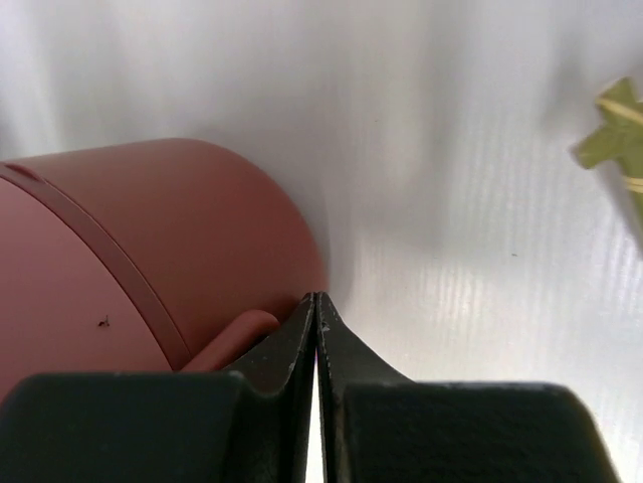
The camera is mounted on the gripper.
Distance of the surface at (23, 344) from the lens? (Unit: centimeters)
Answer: 9.9 cm.
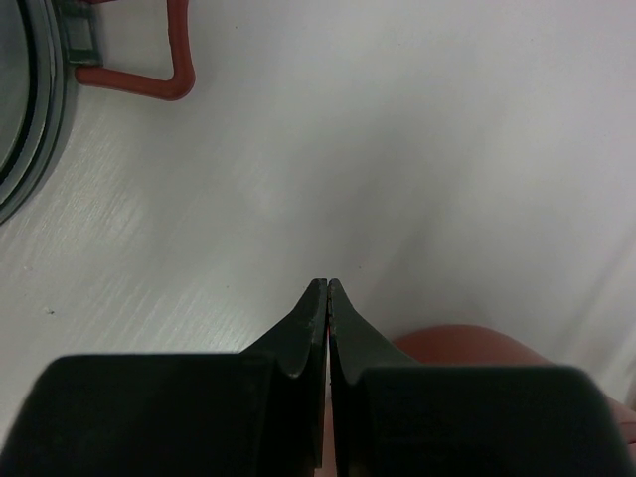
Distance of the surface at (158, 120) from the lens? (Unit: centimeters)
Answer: 13.9 cm.
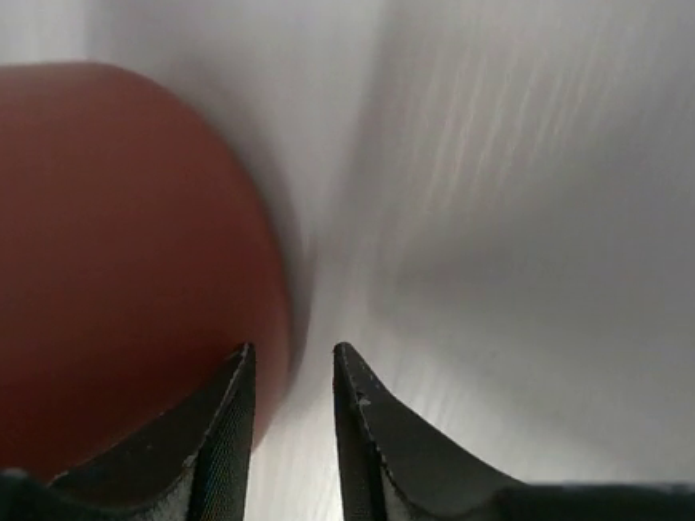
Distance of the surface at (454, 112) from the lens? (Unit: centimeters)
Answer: 13.0 cm.
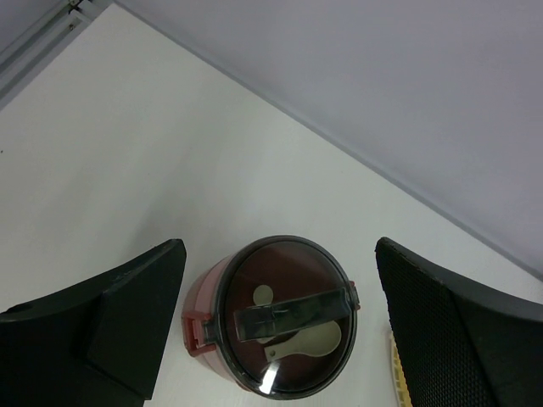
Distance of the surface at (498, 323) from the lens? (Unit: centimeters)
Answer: 6.5 cm.
